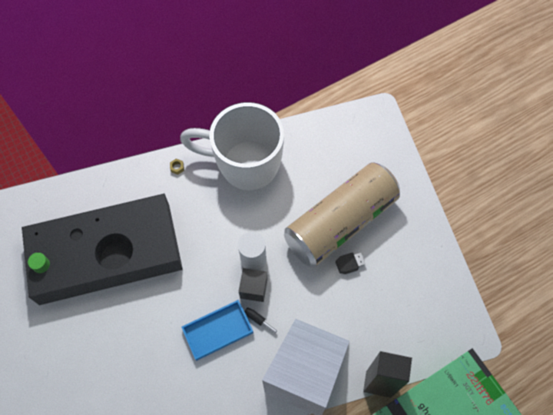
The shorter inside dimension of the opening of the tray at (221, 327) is 35 mm.
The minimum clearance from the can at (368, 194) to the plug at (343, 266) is 10 mm.
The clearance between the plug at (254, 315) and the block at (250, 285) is 10 mm.
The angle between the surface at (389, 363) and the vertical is 90°.
